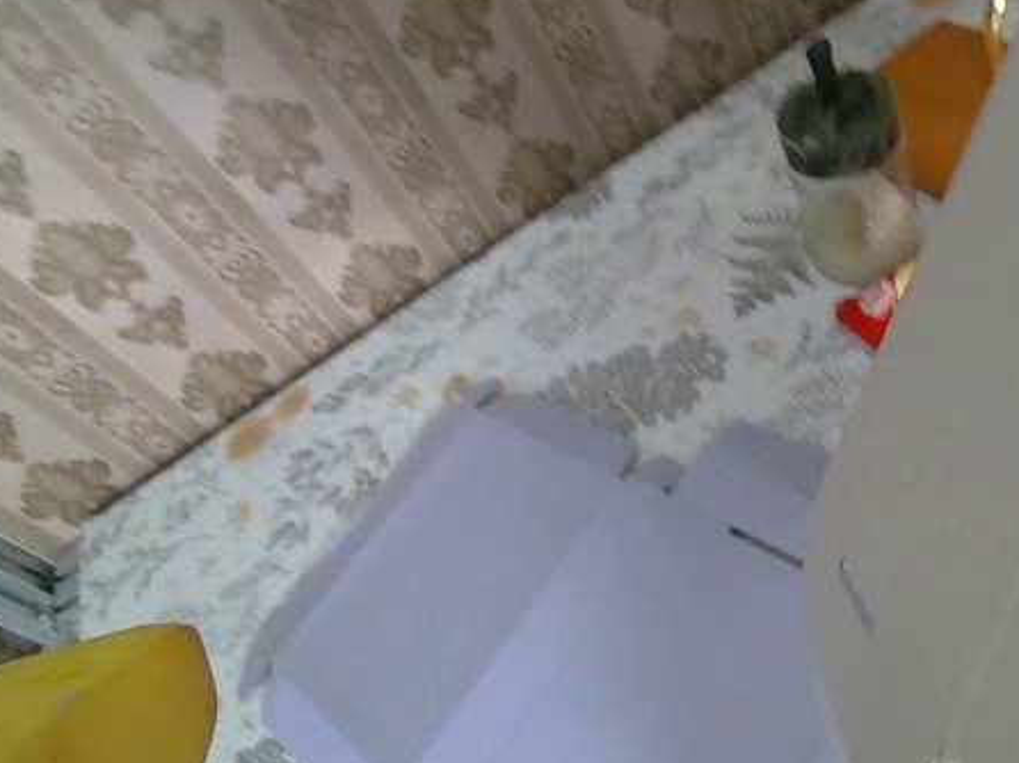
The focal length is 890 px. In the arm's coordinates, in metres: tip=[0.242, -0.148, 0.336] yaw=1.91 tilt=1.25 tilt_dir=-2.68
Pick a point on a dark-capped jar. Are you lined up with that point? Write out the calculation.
Dark-capped jar: at (846, 188)
Going straight down, the gripper lands: below the image
Offset right in the image ≈ 0.045 m
Offset up in the image ≈ 0.340 m
Image right, in the arm's axes = (cos(yaw), sin(yaw)) = (cos(1.91), sin(1.91)) = (-0.333, 0.943)
Image up, in the arm's axes = (-sin(yaw), cos(yaw)) = (-0.943, -0.333)
Move = offset right × image right + offset up × image up = 0.045 × (-0.333, 0.943) + 0.340 × (-0.943, -0.333) = (-0.336, -0.071) m
Goal = tip + move = (0.242, -0.148) + (-0.336, -0.071) = (-0.094, -0.219) m
Length of the move = √((-0.336)² + (-0.071)²) = 0.343 m
Lined up (within 0.02 m)? 0.343 ≥ 0.02, so no
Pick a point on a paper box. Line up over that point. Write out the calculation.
Paper box: at (560, 656)
Going straight down, the gripper lands: below the image
Offset right in the image ≈ -0.150 m
Offset up in the image ≈ 0.155 m
Image right, in the arm's axes = (cos(yaw), sin(yaw)) = (cos(1.91), sin(1.91)) = (-0.333, 0.943)
Image up, in the arm's axes = (-sin(yaw), cos(yaw)) = (-0.943, -0.333)
Move = offset right × image right + offset up × image up = -0.150 × (-0.333, 0.943) + 0.155 × (-0.943, -0.333) = (-0.096, -0.193) m
Goal = tip + move = (0.242, -0.148) + (-0.096, -0.193) = (0.146, -0.341) m
Length of the move = √((-0.096)² + (-0.193)²) = 0.216 m
Lined up to begin with (within 0.02 m)? 0.216 ≥ 0.02, so no
